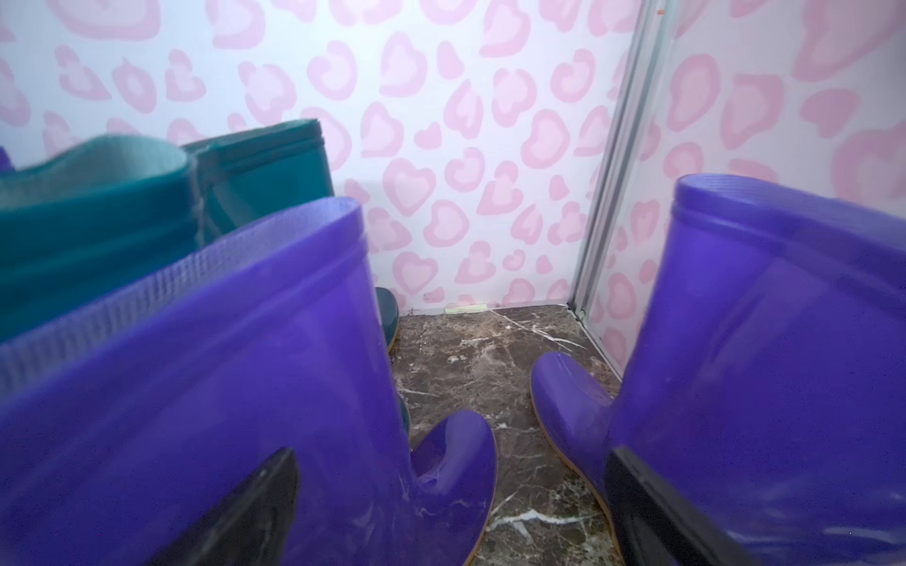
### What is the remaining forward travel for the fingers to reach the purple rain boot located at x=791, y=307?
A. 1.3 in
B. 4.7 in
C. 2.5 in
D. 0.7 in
C

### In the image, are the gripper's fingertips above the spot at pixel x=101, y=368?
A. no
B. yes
A

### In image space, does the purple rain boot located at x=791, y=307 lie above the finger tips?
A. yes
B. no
A

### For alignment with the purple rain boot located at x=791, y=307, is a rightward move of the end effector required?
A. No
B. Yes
B

